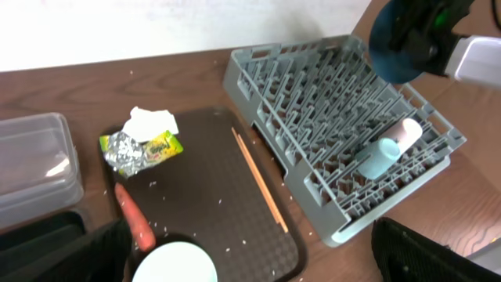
Prompt: What's the straight-line gap from fingertip to the black tray near (206,176), in millimeters? A rough figure will do.
Response: roughly 438 mm

